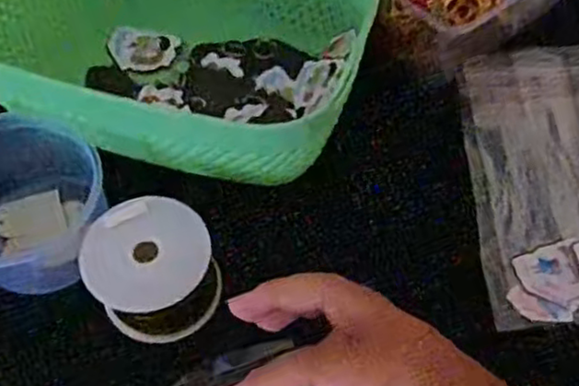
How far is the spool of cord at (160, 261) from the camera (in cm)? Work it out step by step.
Endpoints: (150, 195), (150, 344)
Actual size ≈ 8.2 cm
Size in the image = 344 - 195 = 149 px
Focal length ≈ 660 px
Depth = focal length · actual size / size in the image = 660 · 8.2 / 149 = 36.3 cm
